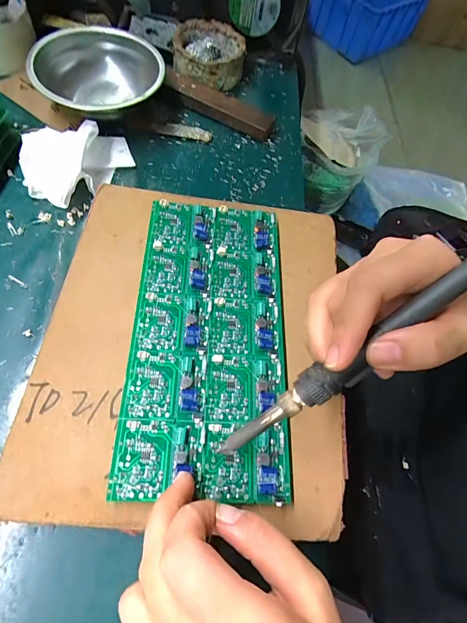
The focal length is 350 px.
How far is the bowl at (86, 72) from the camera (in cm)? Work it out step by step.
Edges: (25, 69), (165, 69)
Real span ≈ 14.4 cm
Apparent span = 165 - 25 = 140 px
Depth = focal length · real span / apparent span = 350 · 14.4 / 140 = 36.0 cm
